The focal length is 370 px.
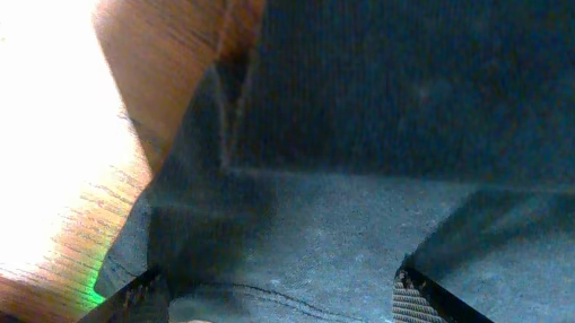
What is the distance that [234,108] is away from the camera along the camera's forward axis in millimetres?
62

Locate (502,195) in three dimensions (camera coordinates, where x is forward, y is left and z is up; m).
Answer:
(0.076, -0.044, -0.007)

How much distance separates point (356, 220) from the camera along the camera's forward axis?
0.276 feet

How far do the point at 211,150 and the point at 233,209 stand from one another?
17mm

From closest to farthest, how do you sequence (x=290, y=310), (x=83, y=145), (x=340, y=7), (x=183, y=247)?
(x=340, y=7), (x=83, y=145), (x=183, y=247), (x=290, y=310)

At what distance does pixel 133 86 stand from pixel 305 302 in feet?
0.269

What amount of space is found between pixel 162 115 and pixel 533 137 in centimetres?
6.5

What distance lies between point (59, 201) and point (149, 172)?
0.027m

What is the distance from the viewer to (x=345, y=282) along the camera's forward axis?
0.104 metres

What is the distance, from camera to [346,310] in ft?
0.379

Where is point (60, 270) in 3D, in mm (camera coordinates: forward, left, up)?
(107, 67, -32)

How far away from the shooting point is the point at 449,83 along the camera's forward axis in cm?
5.7

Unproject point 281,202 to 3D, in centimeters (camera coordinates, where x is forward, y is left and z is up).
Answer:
(8.0, 0.1, -0.9)

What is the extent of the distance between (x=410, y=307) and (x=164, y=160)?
0.065 m

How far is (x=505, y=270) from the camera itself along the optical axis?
96 millimetres

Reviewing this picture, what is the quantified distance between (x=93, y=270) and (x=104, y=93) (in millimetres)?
67

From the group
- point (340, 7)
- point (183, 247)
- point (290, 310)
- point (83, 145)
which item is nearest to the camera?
point (340, 7)

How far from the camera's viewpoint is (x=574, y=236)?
0.084 meters

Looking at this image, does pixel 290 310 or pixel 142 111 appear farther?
pixel 290 310

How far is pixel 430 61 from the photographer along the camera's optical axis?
0.054 meters

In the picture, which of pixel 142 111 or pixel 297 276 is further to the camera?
pixel 297 276

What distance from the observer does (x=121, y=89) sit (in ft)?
0.204

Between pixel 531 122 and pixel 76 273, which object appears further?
pixel 76 273
